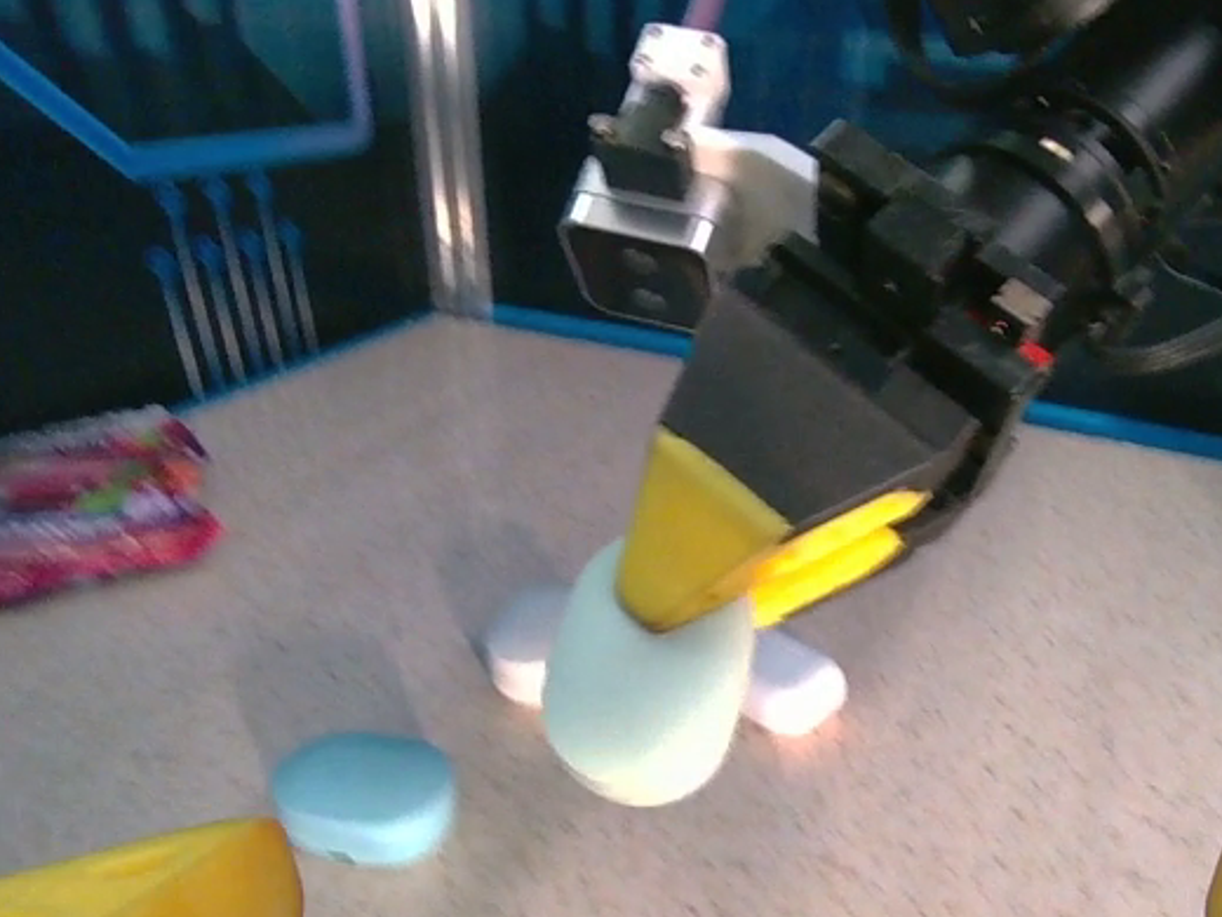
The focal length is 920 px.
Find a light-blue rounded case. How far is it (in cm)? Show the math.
Location: (365, 798)
Edges: (273, 799), (454, 799)
Apparent size = 454 - 273 = 181 px
Physical size: about 5.7 cm
Distance = focal length * physical size / apparent size = 920 * 5.7 / 181 = 29.0 cm
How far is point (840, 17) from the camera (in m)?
0.655
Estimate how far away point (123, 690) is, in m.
0.364
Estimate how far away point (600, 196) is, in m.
0.231
